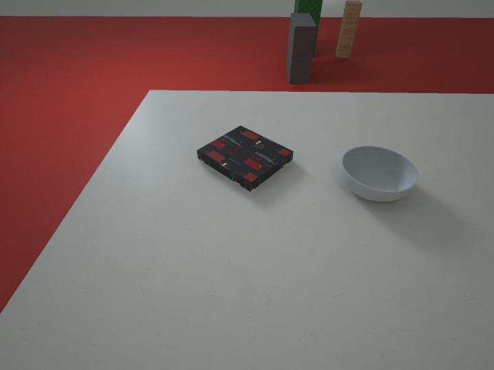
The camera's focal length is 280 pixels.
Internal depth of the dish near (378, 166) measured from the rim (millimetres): 37
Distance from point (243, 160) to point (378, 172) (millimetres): 250
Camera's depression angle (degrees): 43
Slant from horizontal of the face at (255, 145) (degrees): 0
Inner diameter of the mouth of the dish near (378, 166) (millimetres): 118
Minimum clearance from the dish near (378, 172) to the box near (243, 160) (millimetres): 90
